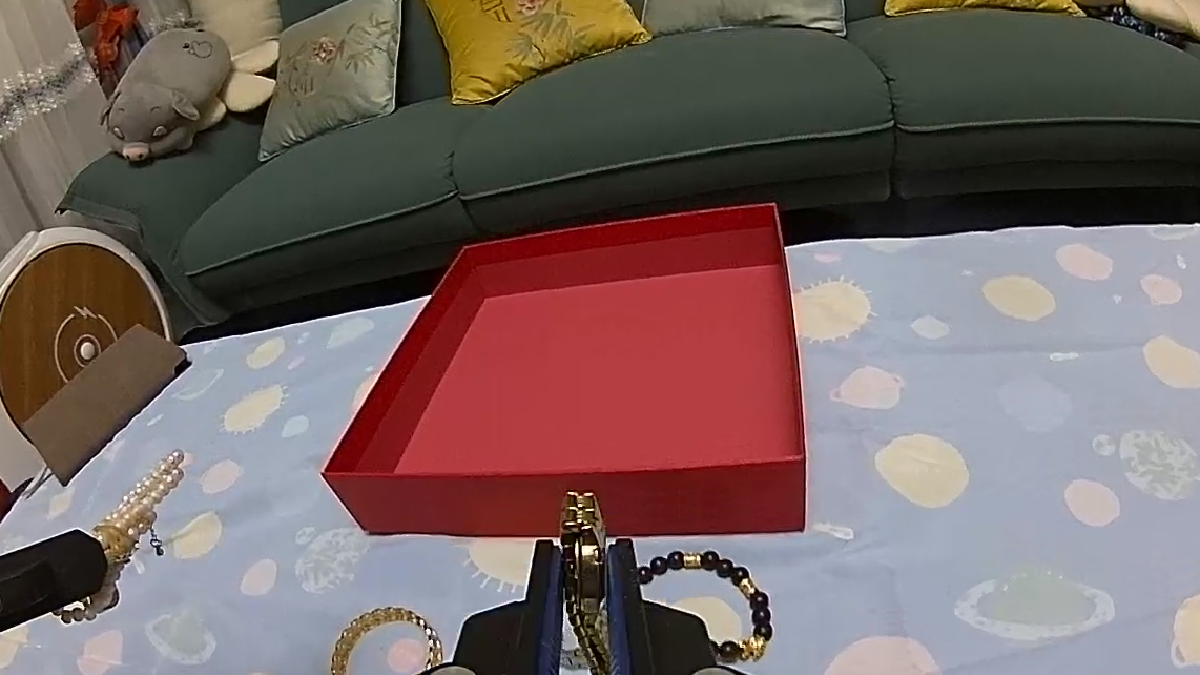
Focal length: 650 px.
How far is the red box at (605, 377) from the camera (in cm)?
38.4
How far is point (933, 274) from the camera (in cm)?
38.7
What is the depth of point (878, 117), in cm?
82.1
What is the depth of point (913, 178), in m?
0.89
